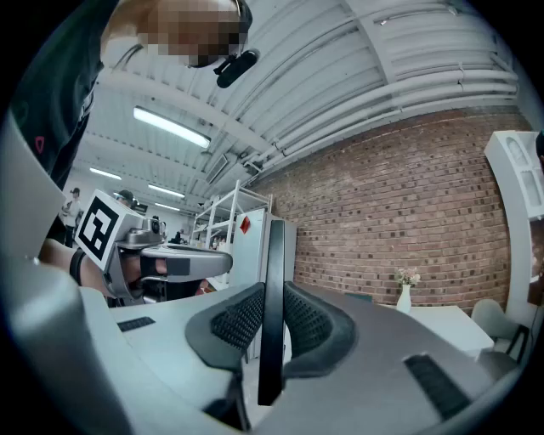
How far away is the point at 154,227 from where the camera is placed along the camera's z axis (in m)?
0.17

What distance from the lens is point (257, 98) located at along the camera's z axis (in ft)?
4.44

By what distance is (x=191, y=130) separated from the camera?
143.5 cm

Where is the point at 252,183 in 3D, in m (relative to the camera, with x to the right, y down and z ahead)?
(-0.504, -0.765, 2.865)

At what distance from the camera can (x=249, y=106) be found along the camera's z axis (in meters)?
1.47

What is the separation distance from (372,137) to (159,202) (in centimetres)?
669.1

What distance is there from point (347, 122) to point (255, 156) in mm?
1454

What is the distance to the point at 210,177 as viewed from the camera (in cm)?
282.1

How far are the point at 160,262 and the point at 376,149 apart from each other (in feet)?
5.87

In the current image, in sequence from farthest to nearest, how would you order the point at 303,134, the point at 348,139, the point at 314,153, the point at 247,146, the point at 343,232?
the point at 247,146 > the point at 314,153 > the point at 303,134 > the point at 348,139 > the point at 343,232

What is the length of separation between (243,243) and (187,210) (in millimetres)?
4799

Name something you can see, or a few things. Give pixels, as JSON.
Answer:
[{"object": "small vase", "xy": [403, 297]}]

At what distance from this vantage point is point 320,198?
1524 mm

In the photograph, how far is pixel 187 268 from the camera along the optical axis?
5.06 inches

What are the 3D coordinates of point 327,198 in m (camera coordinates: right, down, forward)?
(0.629, -0.224, 1.445)

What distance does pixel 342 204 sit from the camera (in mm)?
1303

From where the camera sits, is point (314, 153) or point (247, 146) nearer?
point (314, 153)

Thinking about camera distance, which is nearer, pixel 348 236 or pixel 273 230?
pixel 273 230
